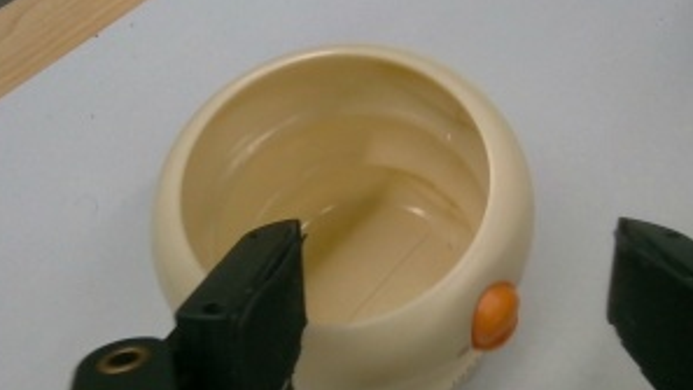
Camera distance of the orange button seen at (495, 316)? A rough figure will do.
12 centimetres
